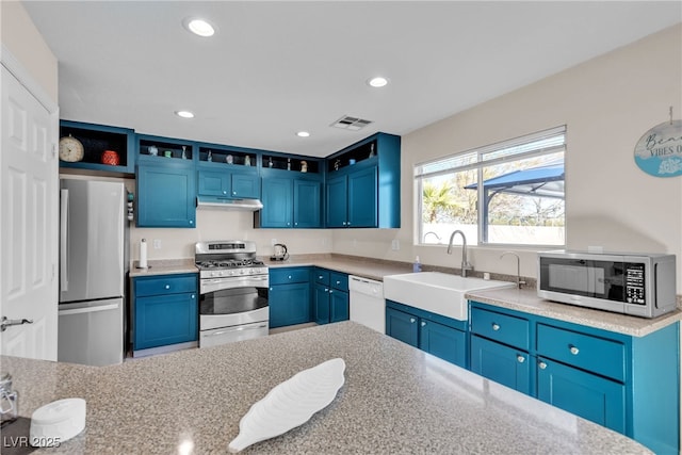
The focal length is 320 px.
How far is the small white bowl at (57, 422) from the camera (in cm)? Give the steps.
Endpoints: (30, 422), (86, 422)
True size ≈ 11.2 cm
Size in the image = 86 - 30 = 56 px
Distance = focal length · true size / size in the image = 320 · 11.2 / 56 = 64.0 cm
